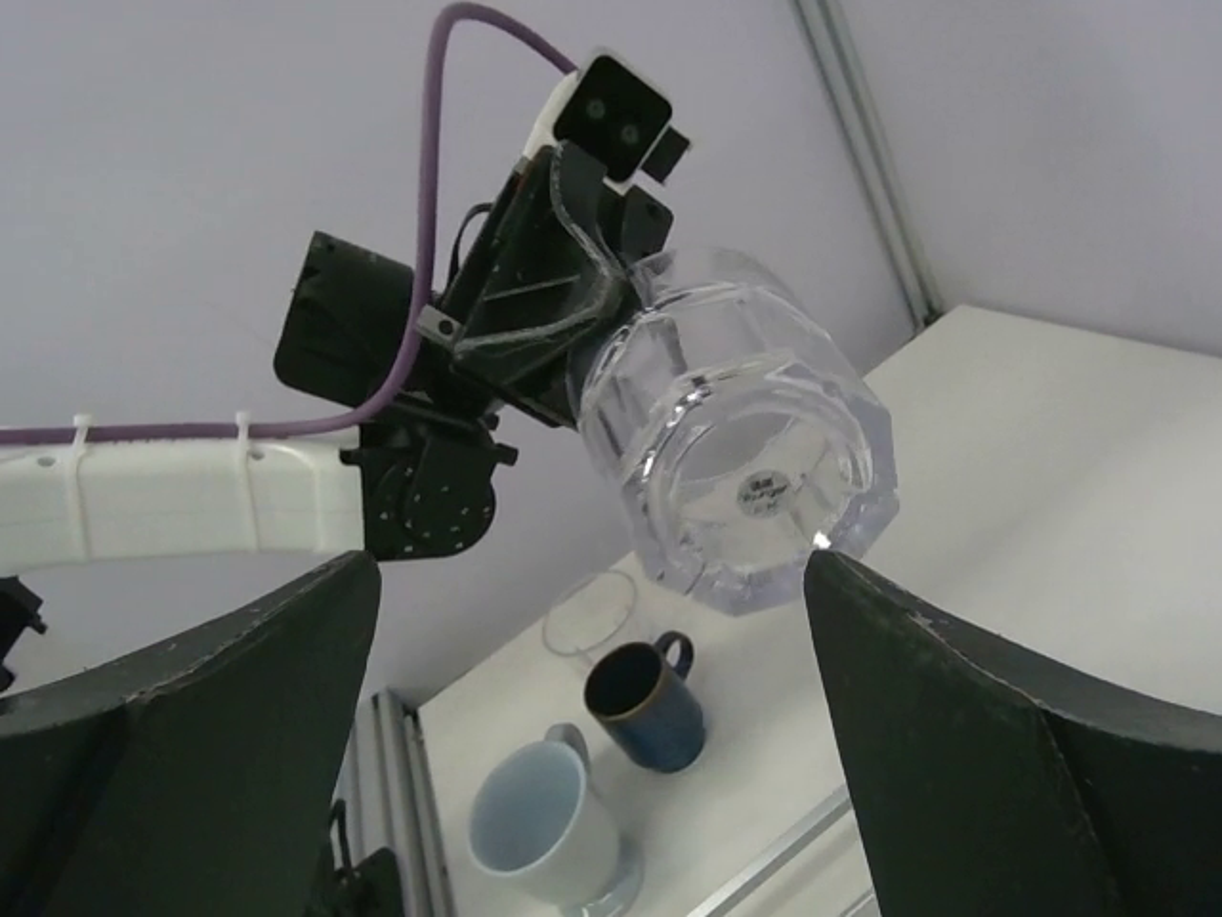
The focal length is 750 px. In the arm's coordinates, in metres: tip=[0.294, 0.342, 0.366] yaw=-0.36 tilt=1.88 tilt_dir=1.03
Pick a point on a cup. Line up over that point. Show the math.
Cup: pixel (520, 835)
Where the gripper would land: below the image
Gap right in the image ≈ -0.206 m
Gap up in the image ≈ 0.177 m
Image right, in the arm's axes = (cos(yaw), sin(yaw)) = (cos(-0.36), sin(-0.36)) = (0.936, -0.352)
Image up, in the arm's axes = (-sin(yaw), cos(yaw)) = (0.352, 0.936)
Move = gap right × image right + gap up × image up = -0.206 × (0.936, -0.352) + 0.177 × (0.352, 0.936) = (-0.131, 0.238) m
Goal = tip + move = (0.294, 0.342) + (-0.131, 0.238) = (0.163, 0.580) m
Distance to move = √((-0.131)² + 0.238²) = 0.272 m
Lined up to begin with (within 0.02 m)? 0.272 ≥ 0.02, so no
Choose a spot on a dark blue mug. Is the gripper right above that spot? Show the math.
Dark blue mug: pixel (663, 740)
Where the gripper would land: below the image
Gap right in the image ≈ -0.108 m
Gap up in the image ≈ 0.227 m
Image right, in the arm's axes = (cos(yaw), sin(yaw)) = (cos(-0.36), sin(-0.36)) = (0.936, -0.352)
Image up, in the arm's axes = (-sin(yaw), cos(yaw)) = (0.352, 0.936)
Move = gap right × image right + gap up × image up = -0.108 × (0.936, -0.352) + 0.227 × (0.352, 0.936) = (-0.021, 0.250) m
Goal = tip + move = (0.294, 0.342) + (-0.021, 0.250) = (0.273, 0.592) m
Distance to move = √((-0.021)² + 0.250²) = 0.251 m
Lined up (within 0.02 m)? 0.251 ≥ 0.02, so no
